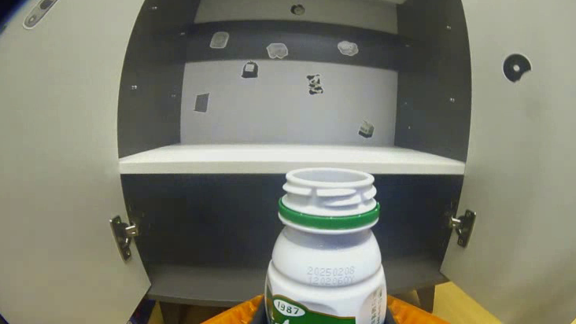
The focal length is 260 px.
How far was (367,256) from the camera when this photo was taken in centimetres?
8.3

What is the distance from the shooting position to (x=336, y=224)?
0.259 feet

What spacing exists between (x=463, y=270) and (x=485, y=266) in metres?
0.048

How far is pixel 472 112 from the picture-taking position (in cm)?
27.7

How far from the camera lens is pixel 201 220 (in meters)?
0.517

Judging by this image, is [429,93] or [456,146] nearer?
[456,146]

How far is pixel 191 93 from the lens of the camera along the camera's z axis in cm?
51.7

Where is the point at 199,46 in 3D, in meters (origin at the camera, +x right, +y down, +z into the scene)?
(-0.211, -0.303, 0.499)

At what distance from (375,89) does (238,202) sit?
429 mm

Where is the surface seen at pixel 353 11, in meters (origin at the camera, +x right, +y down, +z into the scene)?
(0.143, -0.431, 0.506)

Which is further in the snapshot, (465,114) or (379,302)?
(465,114)

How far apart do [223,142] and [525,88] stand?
547 mm

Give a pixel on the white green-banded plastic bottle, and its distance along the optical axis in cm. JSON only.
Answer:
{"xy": [325, 289], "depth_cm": 7.7}

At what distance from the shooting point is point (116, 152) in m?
0.238

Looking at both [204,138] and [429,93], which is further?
[204,138]

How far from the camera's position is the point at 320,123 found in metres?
0.551

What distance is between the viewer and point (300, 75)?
528 mm

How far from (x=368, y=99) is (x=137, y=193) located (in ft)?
1.670
